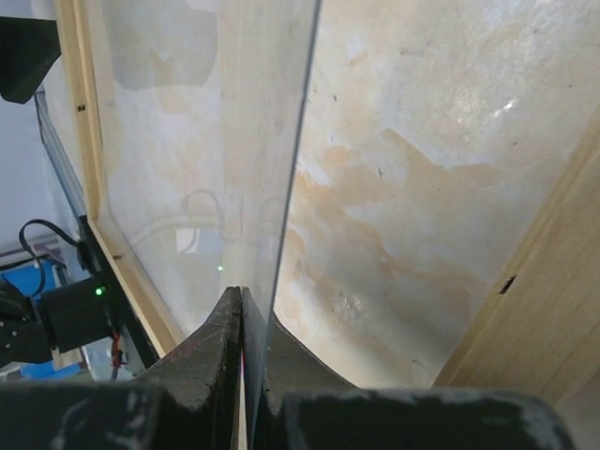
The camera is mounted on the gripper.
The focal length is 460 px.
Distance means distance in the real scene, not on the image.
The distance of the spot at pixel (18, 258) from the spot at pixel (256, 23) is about 73.3 cm.
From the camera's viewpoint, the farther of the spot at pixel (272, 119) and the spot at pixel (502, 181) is the spot at pixel (272, 119).
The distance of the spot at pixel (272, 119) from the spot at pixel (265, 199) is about 2.9 cm.
